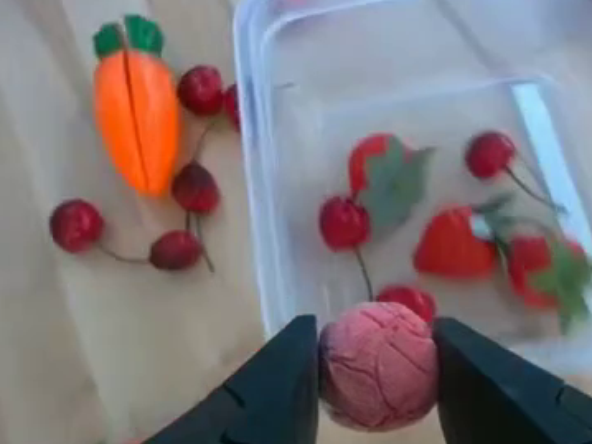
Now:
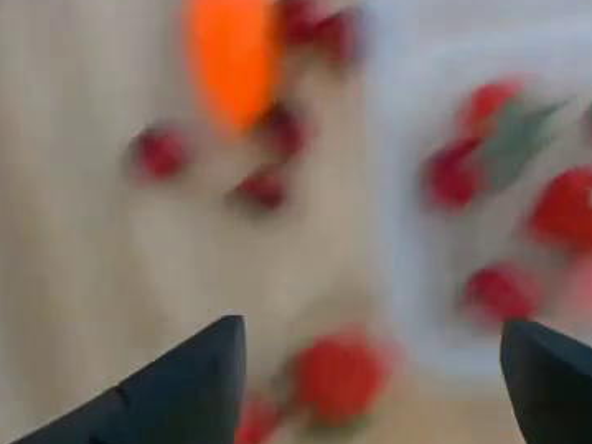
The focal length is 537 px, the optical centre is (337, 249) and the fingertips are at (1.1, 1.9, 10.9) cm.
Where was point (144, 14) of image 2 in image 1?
[61, 100]
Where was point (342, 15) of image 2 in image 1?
[236, 89]
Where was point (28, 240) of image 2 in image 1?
out of view
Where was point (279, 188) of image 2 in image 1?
[194, 244]
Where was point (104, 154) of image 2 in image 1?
[25, 227]
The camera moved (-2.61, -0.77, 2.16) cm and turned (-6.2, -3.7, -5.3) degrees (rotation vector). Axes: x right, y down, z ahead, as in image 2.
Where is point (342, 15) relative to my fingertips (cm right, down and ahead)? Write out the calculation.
In image 1: (236, 89)
Lens distortion: small
Corrected for the turn = (236, 89) rotated by (6.2, 3.7, 5.3) degrees = (287, 18)
Disparity in x = 287 - 342 = -55 px
Pixels from centre = 287 - 337 = -50 px
Depth = (focal length * move right - pixels from centre * move ahead) / disparity = (537 * (-2.61) - (-50) * 2.16) / (-55) = (-1401.57 - (-108)) / (-55) = -1293.57 / (-55) = 23.5 cm
Right of the camera = (x - centre x) * depth / focal length = (342 - 337) * 23.5 / 537 = 0.2 cm
Down from the camera = (y - centre y) * depth / focal length = (15 - 249) * 23.5 / 537 = -10.2 cm
From the fingertips = (right, down, depth) - fingertips = (0.2, -10.2, 23.5) - (1.1, 1.9, 10.9) = (-0.9, -12.1, 12.6) cm
Is that point where the fingertips would close? no
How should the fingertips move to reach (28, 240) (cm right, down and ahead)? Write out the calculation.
In image 1: out of view, so can't triangulate
Depth by eye ~ 24.7 cm
Right of the camera = (x - centre x) * depth / focal length = (28 - 337) * 24.7 / 537 = -14.2 cm
Down from the camera = (y - centre y) * depth / focal length = (240 - 249) * 24.7 / 537 = -0.4 cm
From the fingertips = (right, down, depth) - fingertips = (-14.2, -0.4, 24.7) - (1.1, 1.9, 10.9) = (-15.3, -2.3, 13.8) cm
Is that point where the fingertips would close? no
